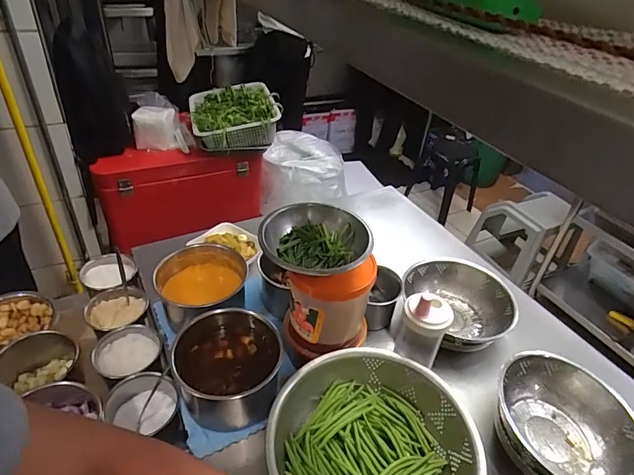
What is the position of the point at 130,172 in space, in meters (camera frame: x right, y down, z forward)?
(-0.719, -0.252, 1.629)

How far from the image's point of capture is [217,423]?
0.684 m

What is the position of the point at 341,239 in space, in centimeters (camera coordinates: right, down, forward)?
(4.0, 0.3, 69.6)

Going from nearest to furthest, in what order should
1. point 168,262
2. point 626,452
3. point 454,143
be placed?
point 626,452
point 168,262
point 454,143

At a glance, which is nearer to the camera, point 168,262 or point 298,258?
point 298,258

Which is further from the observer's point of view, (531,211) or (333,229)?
(531,211)

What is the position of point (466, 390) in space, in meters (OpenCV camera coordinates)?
(0.279, 0.287, 0.791)

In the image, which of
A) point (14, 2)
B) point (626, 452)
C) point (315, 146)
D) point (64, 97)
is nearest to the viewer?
point (626, 452)

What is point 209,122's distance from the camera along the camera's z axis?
1711 mm

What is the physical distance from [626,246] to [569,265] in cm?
37.6

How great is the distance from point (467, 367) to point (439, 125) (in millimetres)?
2249

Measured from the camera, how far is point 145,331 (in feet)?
2.763

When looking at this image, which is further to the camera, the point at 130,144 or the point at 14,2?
the point at 130,144

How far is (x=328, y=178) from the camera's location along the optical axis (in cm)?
201.4

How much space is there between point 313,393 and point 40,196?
1361mm

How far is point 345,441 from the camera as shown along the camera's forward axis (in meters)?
0.642

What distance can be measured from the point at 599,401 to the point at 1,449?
801 mm

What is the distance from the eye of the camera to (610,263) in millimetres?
1944

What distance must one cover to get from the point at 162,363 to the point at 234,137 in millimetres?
1086

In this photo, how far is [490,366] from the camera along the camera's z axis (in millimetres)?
838

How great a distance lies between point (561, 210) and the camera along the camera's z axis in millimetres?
2045

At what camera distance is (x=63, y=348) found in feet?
2.682

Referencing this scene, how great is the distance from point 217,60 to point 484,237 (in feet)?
6.247
